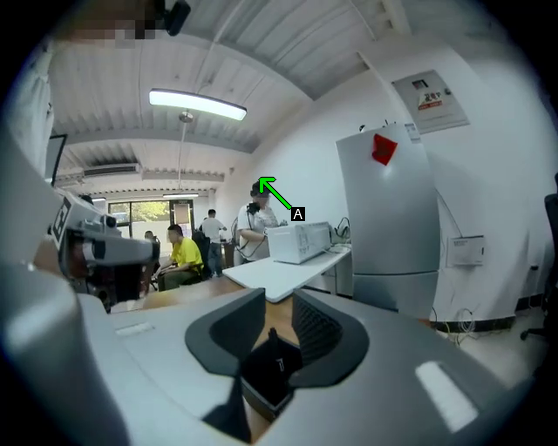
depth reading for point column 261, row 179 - 2.55 meters
